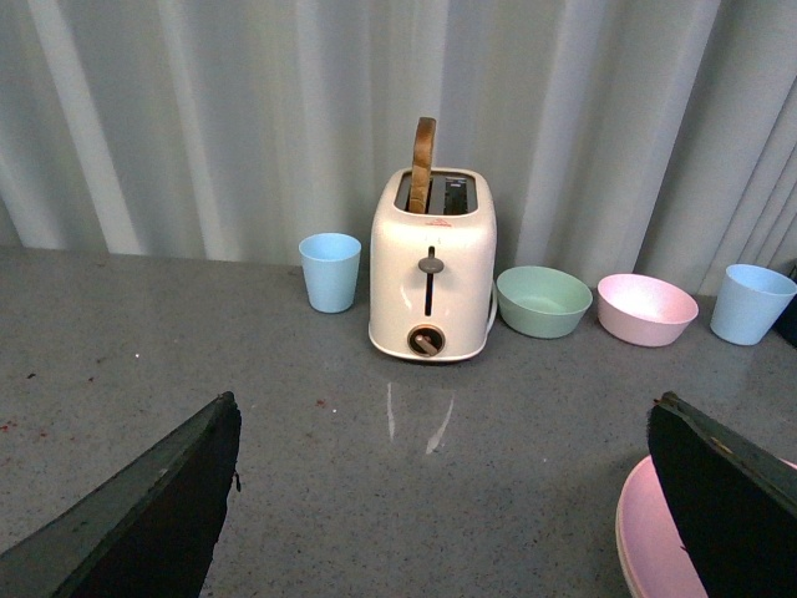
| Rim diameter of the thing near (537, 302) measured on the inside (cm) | 12.1cm |
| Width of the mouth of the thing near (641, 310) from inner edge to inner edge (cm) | 11.1cm |
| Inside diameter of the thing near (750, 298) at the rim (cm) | 7.1cm |
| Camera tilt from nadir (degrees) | 60° |
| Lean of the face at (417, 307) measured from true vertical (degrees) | 1° |
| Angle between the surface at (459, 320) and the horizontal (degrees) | 88° |
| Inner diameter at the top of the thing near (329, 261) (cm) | 7.3cm |
